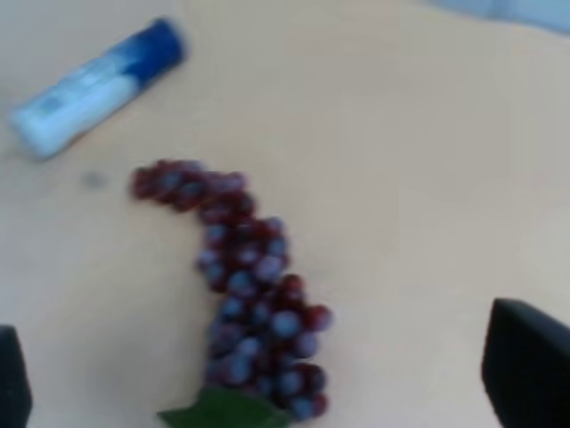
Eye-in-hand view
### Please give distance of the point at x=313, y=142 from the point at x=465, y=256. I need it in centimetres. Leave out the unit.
17.0

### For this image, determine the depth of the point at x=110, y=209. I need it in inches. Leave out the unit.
18.2

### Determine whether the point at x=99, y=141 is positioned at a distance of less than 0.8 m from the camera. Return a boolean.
True

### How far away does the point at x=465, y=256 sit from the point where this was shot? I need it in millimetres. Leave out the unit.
430

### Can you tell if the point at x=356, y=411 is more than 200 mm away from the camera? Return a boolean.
True

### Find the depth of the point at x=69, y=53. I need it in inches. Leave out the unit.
22.8

